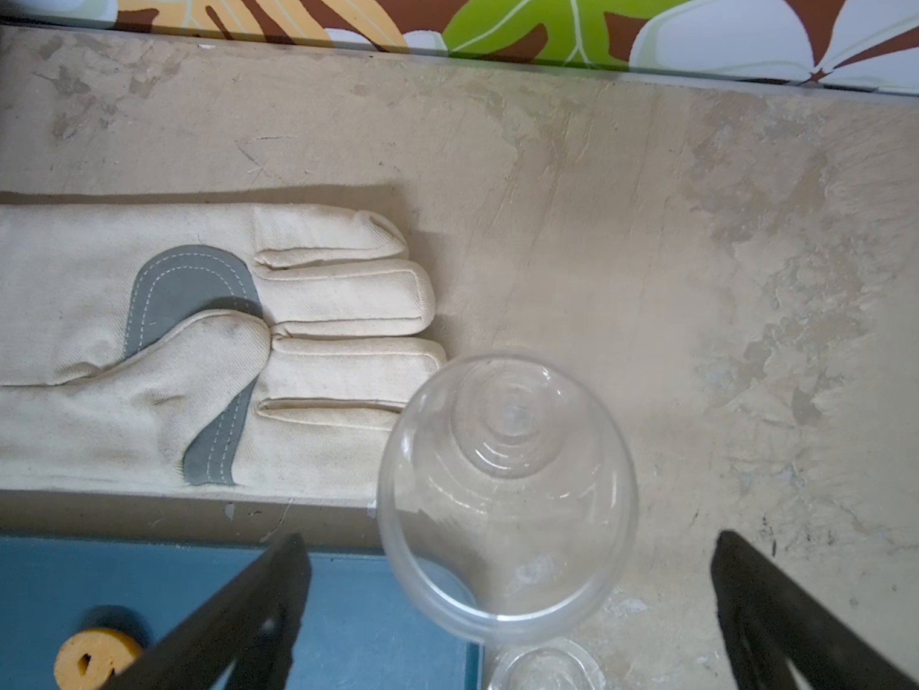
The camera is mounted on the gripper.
- From the fingertips, how far forward (along the gripper axis) is the blue tray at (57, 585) in cm?
- approximately 5.9 centimeters
- Is the white work glove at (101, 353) leftwards compared to the claw?
- yes
- Give me the range from the camera to the white work glove. Measure in cm.
- approximately 20.0 centimeters
- Estimate how far the blue tray sits to the left or right of the gripper tips. Measure in cm.
- left: 21.8 centimeters
